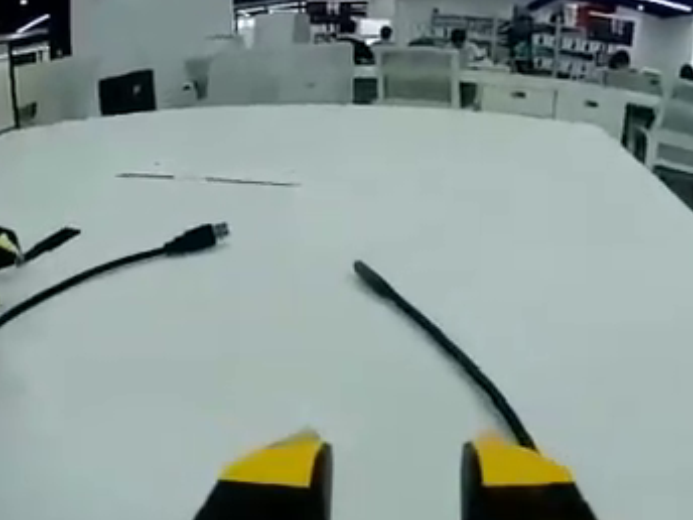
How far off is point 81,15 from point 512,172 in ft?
11.480

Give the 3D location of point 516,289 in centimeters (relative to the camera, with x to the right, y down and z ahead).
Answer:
(10.7, 2.0, 25.3)

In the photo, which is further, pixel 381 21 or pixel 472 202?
pixel 381 21

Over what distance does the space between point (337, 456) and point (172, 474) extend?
0.068 m

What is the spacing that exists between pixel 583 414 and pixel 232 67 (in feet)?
4.160

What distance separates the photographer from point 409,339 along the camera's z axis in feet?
0.713

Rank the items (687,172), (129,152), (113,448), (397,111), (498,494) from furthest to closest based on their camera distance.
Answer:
1. (687,172)
2. (397,111)
3. (129,152)
4. (113,448)
5. (498,494)

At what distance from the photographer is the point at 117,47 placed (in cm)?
247.1

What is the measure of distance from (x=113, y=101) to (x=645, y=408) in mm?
3020

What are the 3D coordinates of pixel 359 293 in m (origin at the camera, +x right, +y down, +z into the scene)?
(0.008, 0.020, 0.258)

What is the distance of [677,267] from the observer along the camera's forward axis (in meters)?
0.259

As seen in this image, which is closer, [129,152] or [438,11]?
[129,152]

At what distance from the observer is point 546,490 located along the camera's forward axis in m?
0.083

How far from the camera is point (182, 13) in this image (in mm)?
2582

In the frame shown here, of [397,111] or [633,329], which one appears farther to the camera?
[397,111]

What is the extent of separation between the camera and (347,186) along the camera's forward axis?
1.443 feet

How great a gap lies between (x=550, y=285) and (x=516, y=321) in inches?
2.04

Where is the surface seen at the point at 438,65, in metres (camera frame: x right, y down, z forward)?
(0.458, -1.004, 1.988)

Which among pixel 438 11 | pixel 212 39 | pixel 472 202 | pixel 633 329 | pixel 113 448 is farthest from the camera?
pixel 438 11

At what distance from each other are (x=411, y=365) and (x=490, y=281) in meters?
0.097

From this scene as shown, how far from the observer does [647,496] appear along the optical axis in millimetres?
113

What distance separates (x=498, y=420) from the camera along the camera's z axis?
16.3cm

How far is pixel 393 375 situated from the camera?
19.4 centimetres
